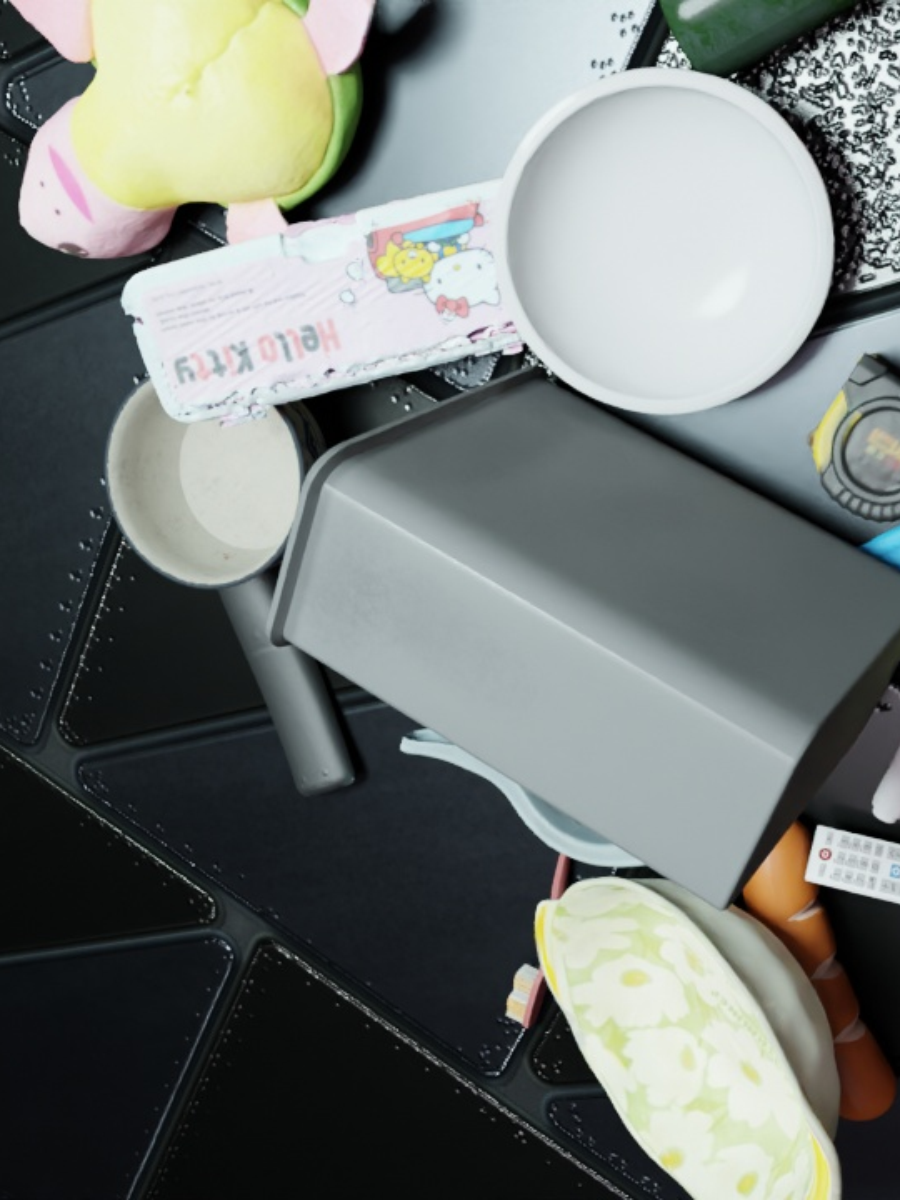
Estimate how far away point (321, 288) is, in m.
0.699
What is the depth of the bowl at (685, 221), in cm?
68.2
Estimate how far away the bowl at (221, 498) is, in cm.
79.7
